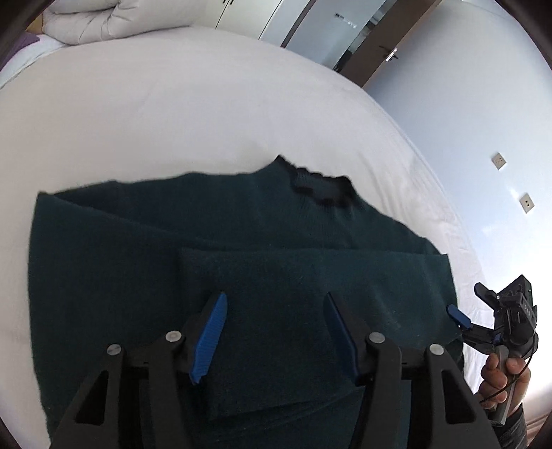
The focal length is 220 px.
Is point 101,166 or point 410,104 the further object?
point 410,104

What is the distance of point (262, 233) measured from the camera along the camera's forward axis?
15.9cm

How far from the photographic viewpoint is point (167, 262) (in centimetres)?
11.4

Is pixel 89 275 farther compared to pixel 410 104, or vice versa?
pixel 410 104

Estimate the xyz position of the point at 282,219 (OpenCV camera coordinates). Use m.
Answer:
(0.005, -0.004, 0.177)

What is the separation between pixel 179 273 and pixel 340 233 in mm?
146

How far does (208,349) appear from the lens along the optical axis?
0.07 meters

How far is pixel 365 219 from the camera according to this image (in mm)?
234

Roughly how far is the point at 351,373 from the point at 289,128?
303 mm

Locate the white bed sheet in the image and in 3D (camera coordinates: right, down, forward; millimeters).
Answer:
(168, 111), at (-127, -137, 209)

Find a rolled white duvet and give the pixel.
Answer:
[97,19]

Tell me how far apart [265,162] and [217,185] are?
78 mm

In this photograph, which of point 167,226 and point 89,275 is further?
point 167,226

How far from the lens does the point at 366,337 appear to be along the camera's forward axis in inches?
2.77

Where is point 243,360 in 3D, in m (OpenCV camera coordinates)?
(-0.017, 0.072, 0.098)

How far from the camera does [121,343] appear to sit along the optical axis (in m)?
0.08

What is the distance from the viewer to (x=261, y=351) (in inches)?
4.11

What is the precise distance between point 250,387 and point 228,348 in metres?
0.03

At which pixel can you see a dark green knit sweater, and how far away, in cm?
(203, 248), 12.9 cm

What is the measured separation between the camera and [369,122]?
54.4 centimetres
